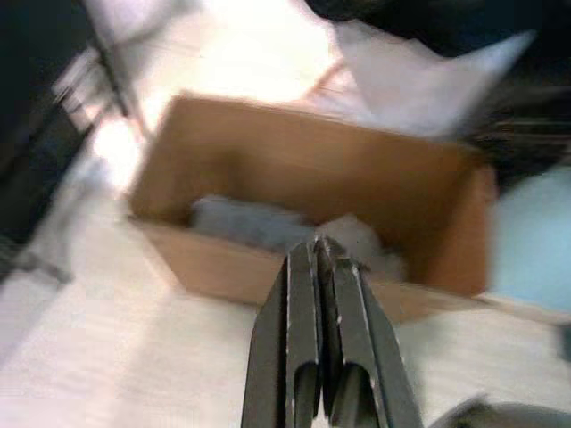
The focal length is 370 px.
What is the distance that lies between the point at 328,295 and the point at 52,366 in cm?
75.4

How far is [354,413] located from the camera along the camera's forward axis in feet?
0.215

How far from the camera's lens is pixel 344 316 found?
7.3 cm

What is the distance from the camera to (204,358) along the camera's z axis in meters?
0.686

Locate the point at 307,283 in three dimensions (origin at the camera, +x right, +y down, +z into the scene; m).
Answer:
(0.004, 0.016, 0.082)

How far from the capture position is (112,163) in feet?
2.819

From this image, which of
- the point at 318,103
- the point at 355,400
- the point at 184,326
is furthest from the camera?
the point at 318,103

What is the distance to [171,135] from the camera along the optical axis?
1.609 feet

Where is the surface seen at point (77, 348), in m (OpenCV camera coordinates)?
(-0.382, 0.246, 0.664)

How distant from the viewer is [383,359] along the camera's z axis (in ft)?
0.221

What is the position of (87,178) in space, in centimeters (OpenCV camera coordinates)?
(-45.7, -7.9, 83.7)

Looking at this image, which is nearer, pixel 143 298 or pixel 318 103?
pixel 143 298

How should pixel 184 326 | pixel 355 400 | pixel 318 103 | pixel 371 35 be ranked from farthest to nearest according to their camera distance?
pixel 318 103, pixel 184 326, pixel 371 35, pixel 355 400

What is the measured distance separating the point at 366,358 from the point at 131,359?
0.715 m

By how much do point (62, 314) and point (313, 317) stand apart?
2.511 feet

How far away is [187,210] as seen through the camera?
2.043 feet

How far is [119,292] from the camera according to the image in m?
0.716

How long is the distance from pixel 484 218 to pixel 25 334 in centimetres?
77.8

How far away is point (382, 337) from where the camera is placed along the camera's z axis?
0.071 m

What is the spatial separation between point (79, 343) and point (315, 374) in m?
0.744

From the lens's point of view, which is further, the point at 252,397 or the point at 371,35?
the point at 371,35

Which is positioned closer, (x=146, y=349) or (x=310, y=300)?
(x=310, y=300)
